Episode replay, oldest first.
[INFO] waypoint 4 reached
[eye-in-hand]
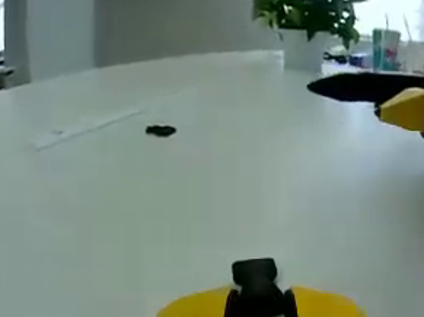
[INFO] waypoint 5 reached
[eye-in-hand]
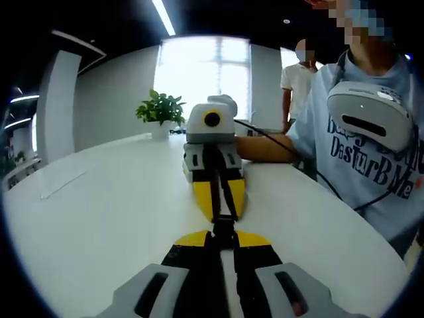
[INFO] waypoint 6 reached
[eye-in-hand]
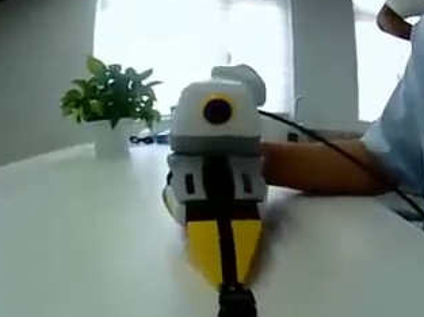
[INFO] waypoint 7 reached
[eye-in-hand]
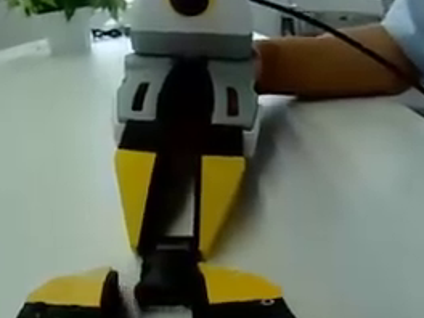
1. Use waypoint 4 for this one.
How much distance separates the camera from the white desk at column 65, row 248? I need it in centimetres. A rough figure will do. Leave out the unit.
15
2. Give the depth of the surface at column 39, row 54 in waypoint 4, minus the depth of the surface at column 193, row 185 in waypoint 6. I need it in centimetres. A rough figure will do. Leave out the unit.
234
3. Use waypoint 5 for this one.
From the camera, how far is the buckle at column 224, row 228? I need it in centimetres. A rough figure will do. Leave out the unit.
11
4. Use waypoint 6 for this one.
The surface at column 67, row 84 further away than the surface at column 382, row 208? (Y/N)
Y
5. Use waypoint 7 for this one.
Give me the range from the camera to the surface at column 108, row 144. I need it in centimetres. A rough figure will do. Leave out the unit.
27
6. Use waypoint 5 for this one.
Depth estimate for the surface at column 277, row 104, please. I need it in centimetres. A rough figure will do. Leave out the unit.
228
